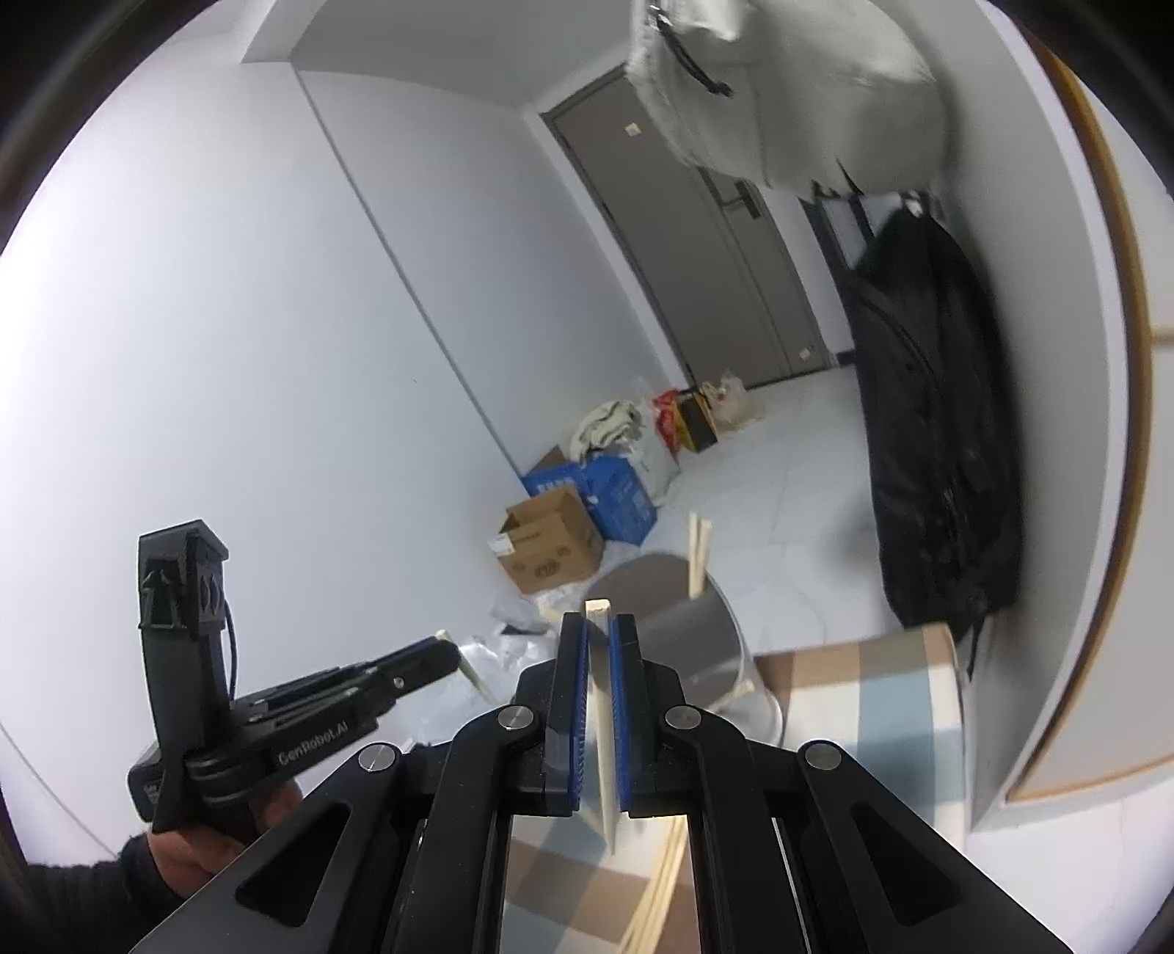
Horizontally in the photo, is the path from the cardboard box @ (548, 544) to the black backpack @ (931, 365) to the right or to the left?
right
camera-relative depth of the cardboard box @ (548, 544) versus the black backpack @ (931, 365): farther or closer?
farther
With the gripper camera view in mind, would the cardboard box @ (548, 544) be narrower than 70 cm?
yes
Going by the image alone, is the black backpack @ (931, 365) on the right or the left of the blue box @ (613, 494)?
right
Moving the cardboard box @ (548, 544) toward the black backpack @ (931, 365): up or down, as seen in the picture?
up
